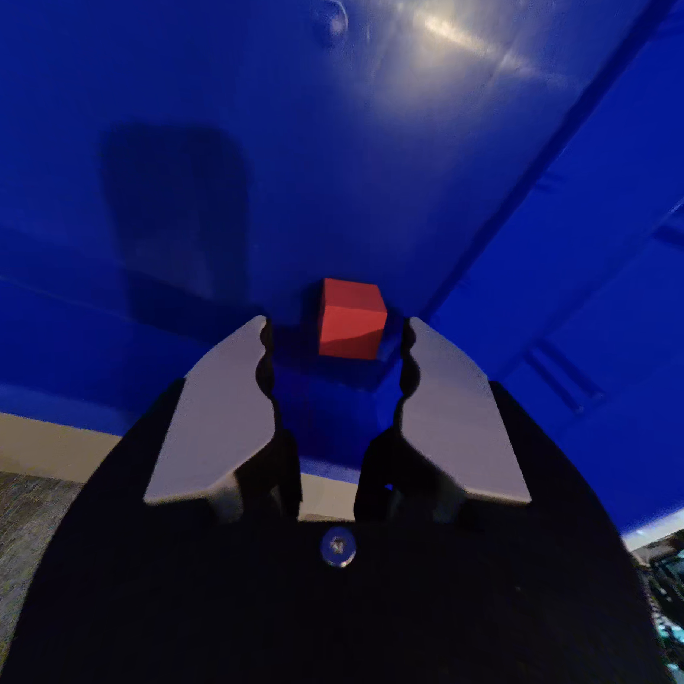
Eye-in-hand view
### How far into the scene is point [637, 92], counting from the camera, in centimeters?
9.4 cm

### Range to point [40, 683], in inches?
1.5 in

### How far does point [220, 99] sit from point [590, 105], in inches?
5.0 in

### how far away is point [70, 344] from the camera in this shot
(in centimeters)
11.8 cm

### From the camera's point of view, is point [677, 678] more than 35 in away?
yes

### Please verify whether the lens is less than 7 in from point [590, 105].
yes

